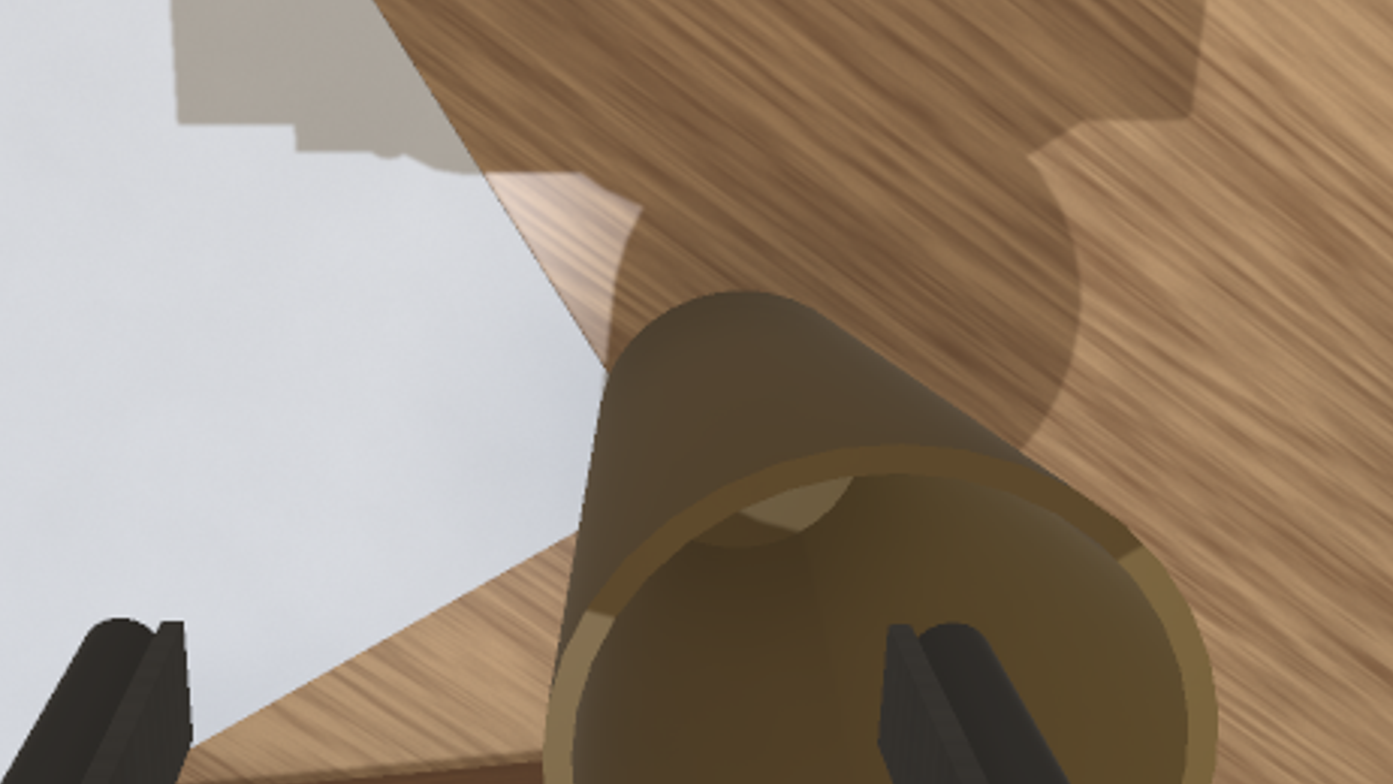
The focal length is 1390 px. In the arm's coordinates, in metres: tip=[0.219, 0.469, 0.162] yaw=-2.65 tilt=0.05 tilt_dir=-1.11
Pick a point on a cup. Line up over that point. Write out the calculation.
Cup: at (779, 655)
Going straight down, the gripper lands at: (533, 290)
Error right in the picture ≈ 0.038 m
Error up in the picture ≈ -0.048 m
Picture right, in the arm's axes = (cos(yaw), sin(yaw)) = (cos(-2.65), sin(-2.65)) = (-0.882, -0.472)
Picture up, in the arm's axes = (-sin(yaw), cos(yaw)) = (0.472, -0.882)
Move = error right × picture right + error up × picture up = 0.038 × (-0.882, -0.472) + (-0.048) × (0.472, -0.882) = (-0.056, 0.024) m
Goal = tip + move = (0.219, 0.469) + (-0.056, 0.024) = (0.163, 0.493) m
Distance to move = √((-0.056)² + 0.024²) = 0.061 m
Lined up before the move (within 0.02 m)? 0.061 ≥ 0.02, so no
